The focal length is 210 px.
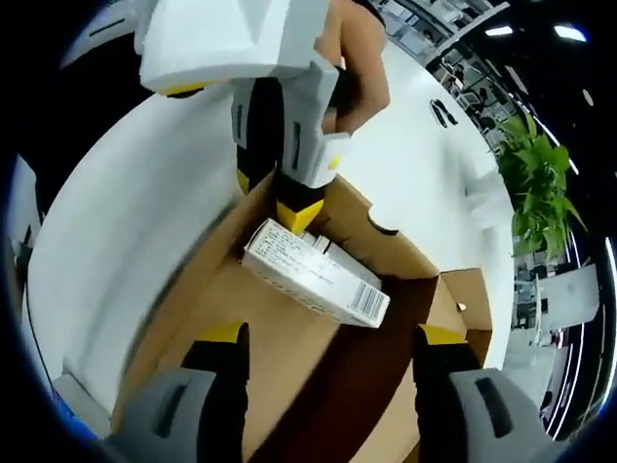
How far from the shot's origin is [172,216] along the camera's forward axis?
0.547 feet

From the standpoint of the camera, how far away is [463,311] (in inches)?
6.82

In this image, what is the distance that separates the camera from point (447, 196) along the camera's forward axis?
37.3cm

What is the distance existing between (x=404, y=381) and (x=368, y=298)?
0.075m

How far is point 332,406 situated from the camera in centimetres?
13.1

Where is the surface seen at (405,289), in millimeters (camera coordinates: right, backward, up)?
(91, -171, -55)

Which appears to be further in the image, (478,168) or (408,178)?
(478,168)

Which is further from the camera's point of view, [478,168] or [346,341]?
[478,168]

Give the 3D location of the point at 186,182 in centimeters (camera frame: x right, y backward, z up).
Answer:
(-12.6, -18.1, 5.0)

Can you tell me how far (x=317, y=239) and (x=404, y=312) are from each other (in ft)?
0.340

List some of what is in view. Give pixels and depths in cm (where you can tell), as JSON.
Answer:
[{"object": "potted green plant", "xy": [536, 193]}, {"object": "small white carton", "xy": [312, 273], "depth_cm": 13.5}]

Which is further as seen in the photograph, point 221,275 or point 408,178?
point 408,178

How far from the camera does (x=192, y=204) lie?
178mm

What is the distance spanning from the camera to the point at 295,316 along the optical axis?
18.5cm

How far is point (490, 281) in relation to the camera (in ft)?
1.282

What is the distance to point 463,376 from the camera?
0.045 m

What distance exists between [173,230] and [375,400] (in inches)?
8.91

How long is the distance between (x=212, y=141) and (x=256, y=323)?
0.658ft
